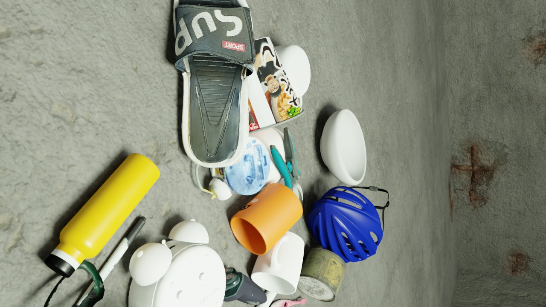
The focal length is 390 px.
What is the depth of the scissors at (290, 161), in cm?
66.9
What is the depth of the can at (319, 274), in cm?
82.6
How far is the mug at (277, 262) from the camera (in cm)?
68.3
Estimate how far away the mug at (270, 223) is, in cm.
65.6
